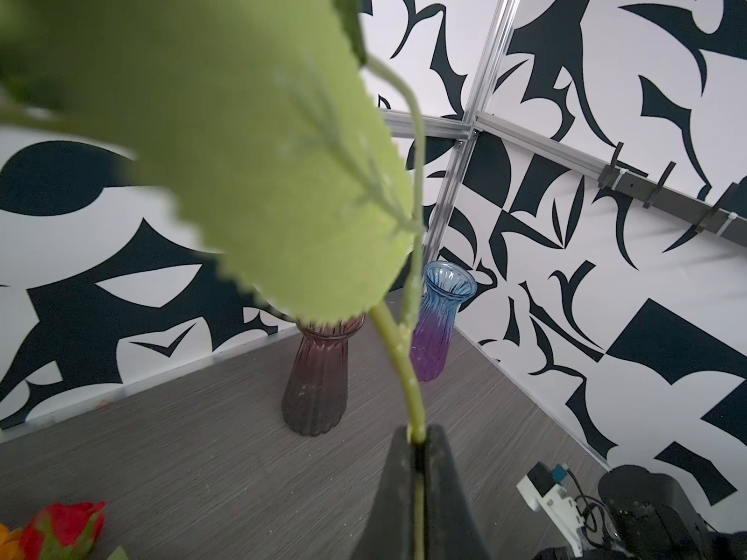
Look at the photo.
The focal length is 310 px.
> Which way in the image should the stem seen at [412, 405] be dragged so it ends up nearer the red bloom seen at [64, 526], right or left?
Left.
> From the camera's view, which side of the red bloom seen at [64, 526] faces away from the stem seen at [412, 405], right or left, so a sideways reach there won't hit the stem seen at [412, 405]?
Left.
